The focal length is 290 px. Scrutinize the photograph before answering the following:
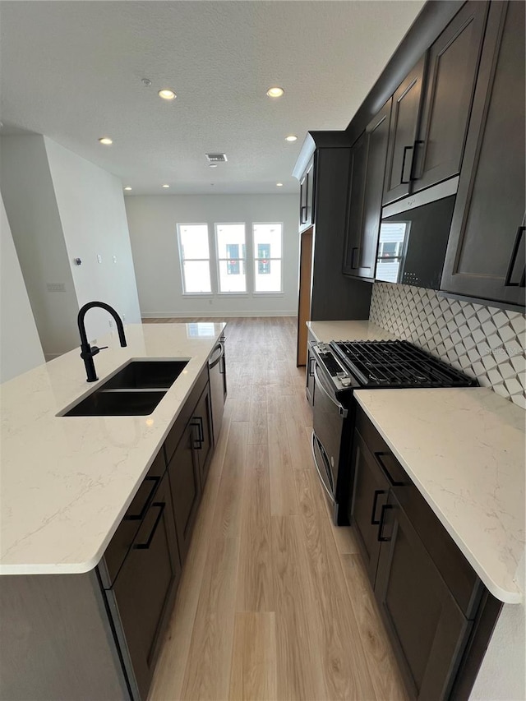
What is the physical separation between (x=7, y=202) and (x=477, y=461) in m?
5.41

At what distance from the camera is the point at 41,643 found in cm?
80

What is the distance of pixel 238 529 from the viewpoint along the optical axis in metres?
1.77

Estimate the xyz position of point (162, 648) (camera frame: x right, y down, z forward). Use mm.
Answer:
(-427, 1266, 1221)

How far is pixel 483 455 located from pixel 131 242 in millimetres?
7844

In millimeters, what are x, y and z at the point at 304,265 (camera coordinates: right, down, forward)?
(520, -1072, 3607)

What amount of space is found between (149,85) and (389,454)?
3259mm

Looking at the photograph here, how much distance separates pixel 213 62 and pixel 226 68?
115 millimetres

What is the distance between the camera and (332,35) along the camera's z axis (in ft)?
6.19

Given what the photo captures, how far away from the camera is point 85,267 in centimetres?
443

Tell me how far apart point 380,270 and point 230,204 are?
590 cm

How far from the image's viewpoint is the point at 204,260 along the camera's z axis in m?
7.25

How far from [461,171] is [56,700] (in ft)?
7.35

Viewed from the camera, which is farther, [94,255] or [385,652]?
[94,255]

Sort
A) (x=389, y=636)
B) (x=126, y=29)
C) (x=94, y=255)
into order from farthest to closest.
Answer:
(x=94, y=255), (x=126, y=29), (x=389, y=636)

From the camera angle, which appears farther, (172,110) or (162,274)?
(162,274)

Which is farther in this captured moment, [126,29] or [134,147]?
[134,147]

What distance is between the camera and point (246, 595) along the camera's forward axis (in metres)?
1.42

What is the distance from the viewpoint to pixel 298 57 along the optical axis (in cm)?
208

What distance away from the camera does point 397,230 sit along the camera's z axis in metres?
1.65

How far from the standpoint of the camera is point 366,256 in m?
2.18

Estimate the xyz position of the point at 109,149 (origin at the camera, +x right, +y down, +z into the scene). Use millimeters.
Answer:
(-2057, -2703, 3861)

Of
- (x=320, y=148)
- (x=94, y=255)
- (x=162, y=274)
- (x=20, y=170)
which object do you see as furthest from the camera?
(x=162, y=274)
